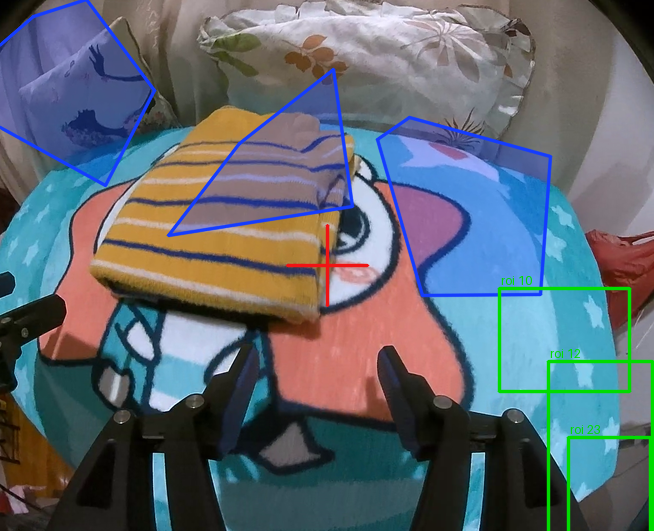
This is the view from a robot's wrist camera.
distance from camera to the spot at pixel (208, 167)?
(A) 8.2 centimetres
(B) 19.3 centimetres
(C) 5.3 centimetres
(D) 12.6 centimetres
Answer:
B
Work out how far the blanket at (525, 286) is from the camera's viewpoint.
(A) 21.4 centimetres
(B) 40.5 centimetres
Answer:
A
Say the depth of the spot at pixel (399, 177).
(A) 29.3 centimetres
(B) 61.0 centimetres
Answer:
A
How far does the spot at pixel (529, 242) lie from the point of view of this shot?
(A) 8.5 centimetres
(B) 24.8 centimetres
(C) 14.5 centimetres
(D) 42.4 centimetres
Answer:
B
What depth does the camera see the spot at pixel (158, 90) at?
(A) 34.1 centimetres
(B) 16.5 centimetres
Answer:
A
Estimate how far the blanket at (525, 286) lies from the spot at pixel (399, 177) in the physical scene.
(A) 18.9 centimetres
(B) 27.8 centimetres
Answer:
A
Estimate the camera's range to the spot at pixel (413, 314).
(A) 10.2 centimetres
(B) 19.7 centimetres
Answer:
B
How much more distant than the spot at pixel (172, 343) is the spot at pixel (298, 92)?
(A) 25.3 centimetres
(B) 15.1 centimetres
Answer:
B
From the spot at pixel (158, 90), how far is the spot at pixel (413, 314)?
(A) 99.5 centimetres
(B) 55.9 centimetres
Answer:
B
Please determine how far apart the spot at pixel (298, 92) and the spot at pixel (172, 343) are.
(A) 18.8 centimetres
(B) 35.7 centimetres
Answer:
B
